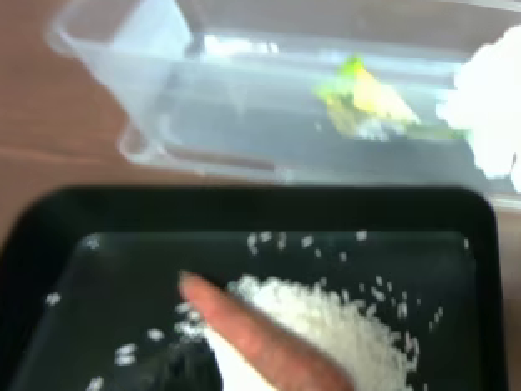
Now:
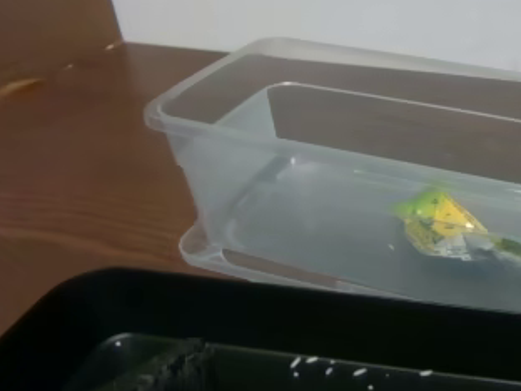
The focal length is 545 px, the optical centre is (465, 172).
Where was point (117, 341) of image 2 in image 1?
[92, 241]
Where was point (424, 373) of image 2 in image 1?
[360, 234]
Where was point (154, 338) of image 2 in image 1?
[124, 235]
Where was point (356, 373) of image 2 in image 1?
[304, 241]
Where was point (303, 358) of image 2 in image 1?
[256, 234]
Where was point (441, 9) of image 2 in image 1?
out of view
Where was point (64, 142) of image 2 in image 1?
out of view
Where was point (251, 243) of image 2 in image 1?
[187, 138]
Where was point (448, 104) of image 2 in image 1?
out of view
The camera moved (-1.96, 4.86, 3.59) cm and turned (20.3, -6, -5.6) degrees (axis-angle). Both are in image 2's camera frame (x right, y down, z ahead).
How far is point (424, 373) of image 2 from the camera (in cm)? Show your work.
Match in image 1: (360, 234)
Lens distortion: small
Corrected for the turn = (360, 234) rotated by (-20.3, 6, 5.6) degrees = (395, 435)
Disparity in y = 435 - 373 = 62 px
Pixels from centre = 435 - 172 = 263 px
Depth = (focal length * move down - pixels from centre * move ahead) / disparity = (545 * 4.86 - 263 * 3.59) / 62 = (2648.7 - 944.17) / 62 = 1704.53 / 62 = 27.5 cm
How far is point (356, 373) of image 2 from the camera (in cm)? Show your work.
Match in image 1: (304, 241)
Lens distortion: small
Corrected for the turn = (304, 241) rotated by (-20.3, 6, 5.6) degrees = (334, 435)
Disparity in y = 435 - 373 = 62 px
Pixels from centre = 435 - 172 = 263 px
Depth = (focal length * move down - pixels from centre * move ahead) / disparity = (545 * 4.86 - 263 * 3.59) / 62 = (2648.7 - 944.17) / 62 = 1704.53 / 62 = 27.5 cm
